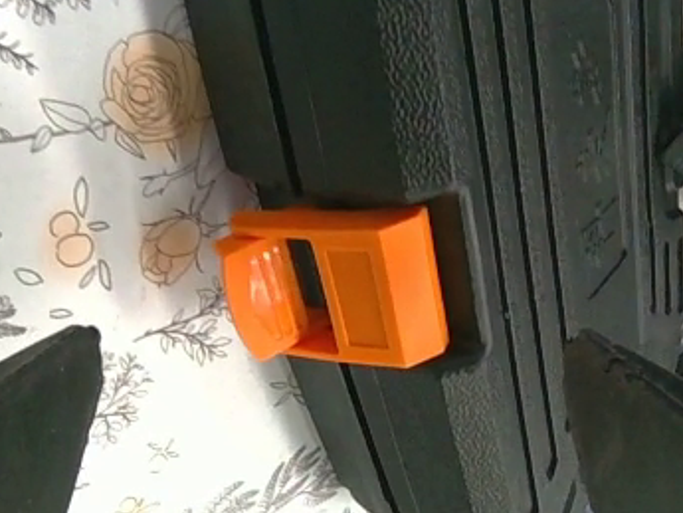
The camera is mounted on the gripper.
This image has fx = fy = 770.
point 390,428 camera range ... 20.3 cm
point 438,397 camera depth ... 18.5 cm
point 404,92 or point 493,478 in front ... point 404,92
